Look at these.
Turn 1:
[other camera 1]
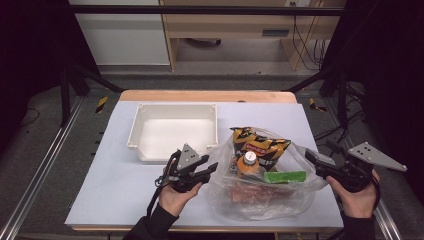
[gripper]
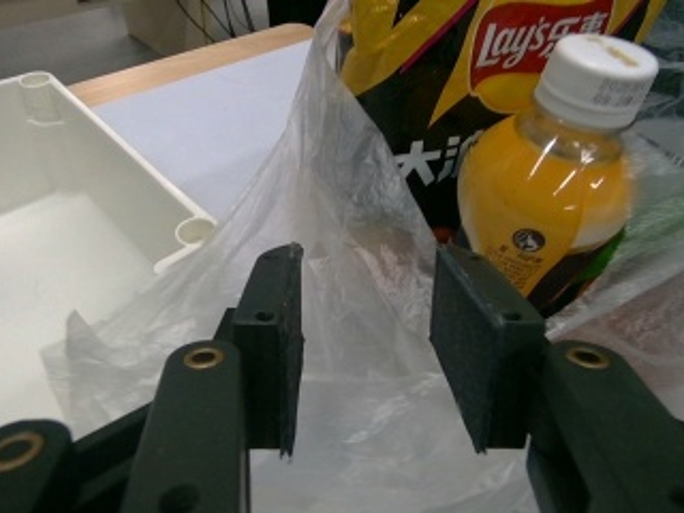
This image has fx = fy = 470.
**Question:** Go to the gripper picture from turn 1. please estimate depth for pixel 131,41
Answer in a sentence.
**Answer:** It's 181.7 cm away.

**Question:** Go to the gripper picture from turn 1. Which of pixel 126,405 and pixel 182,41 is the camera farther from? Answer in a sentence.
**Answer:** Pixel 182,41 sits farther back.

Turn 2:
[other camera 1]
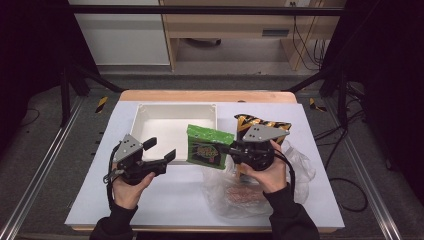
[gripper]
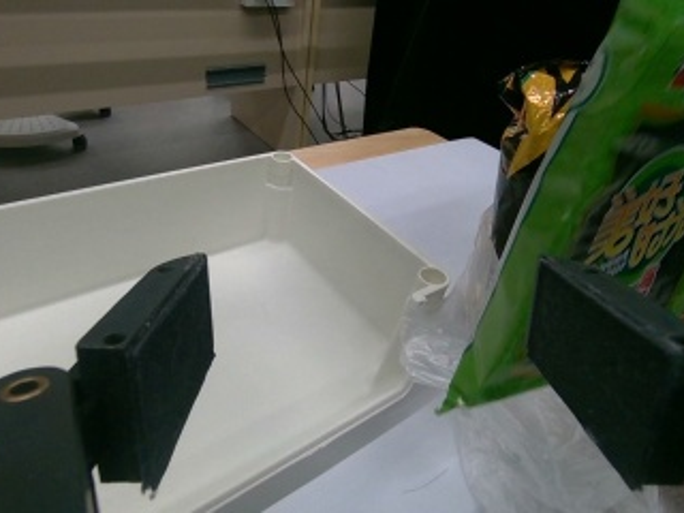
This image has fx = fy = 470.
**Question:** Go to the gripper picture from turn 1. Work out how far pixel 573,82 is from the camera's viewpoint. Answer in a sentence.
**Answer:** That's 13.9 cm.

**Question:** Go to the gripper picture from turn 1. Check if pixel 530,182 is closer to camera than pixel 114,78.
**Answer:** Yes.

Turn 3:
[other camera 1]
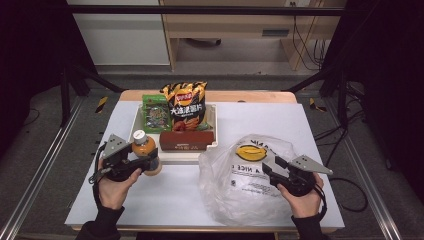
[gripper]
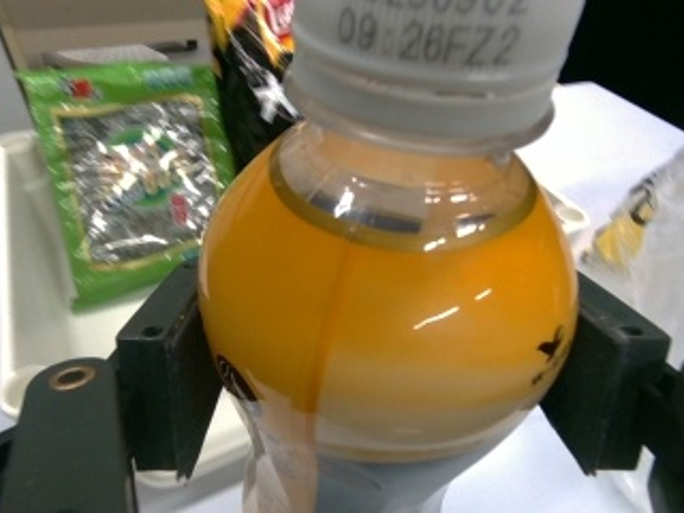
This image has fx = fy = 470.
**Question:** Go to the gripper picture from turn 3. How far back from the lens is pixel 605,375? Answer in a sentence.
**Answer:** That's 7.4 cm.

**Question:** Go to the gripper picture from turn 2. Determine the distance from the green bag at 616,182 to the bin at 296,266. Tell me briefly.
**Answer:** About 28.2 cm.

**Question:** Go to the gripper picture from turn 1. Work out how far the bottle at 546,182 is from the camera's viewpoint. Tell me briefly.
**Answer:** Somewhere near 15.5 cm.

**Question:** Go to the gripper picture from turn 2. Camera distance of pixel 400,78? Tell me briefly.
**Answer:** Roughly 148.5 cm.

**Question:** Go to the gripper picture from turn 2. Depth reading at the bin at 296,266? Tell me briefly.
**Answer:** Roughly 39.0 cm.

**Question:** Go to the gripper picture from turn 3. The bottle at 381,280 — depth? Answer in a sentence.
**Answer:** I'd estimate 6.0 cm.

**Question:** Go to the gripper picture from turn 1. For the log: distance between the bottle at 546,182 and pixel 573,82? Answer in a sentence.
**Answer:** It comes to 3.2 cm.

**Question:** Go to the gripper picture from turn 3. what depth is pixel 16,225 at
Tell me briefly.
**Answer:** Roughly 22.6 cm from the viewpoint.

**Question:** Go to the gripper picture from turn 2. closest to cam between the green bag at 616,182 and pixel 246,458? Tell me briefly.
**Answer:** Should be the green bag at 616,182.

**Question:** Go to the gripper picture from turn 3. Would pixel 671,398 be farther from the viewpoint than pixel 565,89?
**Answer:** No.

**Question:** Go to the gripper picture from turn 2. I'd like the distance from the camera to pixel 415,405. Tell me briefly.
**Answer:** Somewhere near 29.8 cm.

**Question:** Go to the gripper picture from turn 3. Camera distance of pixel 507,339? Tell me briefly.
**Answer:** About 6.3 cm.

